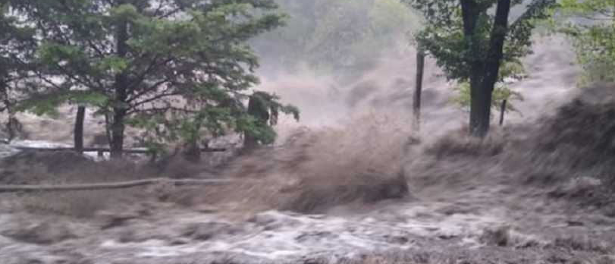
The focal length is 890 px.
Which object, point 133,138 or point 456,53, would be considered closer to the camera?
point 456,53

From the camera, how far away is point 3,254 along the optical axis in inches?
527

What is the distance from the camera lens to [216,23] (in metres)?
22.1

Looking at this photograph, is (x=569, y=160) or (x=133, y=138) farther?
(x=133, y=138)

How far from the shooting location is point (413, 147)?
20.3 m

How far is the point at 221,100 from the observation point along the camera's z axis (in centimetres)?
2306

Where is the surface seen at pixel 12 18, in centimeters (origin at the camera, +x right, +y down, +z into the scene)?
(-801, -308, 2399)

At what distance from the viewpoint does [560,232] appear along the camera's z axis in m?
14.4

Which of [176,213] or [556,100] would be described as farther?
[556,100]

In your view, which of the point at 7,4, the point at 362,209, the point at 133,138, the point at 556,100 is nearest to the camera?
the point at 362,209

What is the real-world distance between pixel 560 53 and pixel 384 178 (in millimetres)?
31071

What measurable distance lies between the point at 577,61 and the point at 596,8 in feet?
6.06

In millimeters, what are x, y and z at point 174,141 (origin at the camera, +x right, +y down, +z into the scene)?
(-3441, 246, 23037)

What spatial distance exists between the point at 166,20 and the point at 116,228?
8354 millimetres

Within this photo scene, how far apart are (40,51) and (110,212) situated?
7.05m

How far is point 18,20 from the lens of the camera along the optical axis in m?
24.3

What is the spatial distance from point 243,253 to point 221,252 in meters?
0.39

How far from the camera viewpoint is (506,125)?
22.0 metres

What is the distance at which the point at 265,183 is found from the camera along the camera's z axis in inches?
672

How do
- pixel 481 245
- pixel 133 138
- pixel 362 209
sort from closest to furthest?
pixel 481 245
pixel 362 209
pixel 133 138

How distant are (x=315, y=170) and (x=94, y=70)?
8.79 metres

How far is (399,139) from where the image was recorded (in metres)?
17.0

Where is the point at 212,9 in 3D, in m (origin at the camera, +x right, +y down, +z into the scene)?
(-2.48, -3.21, 23.26)
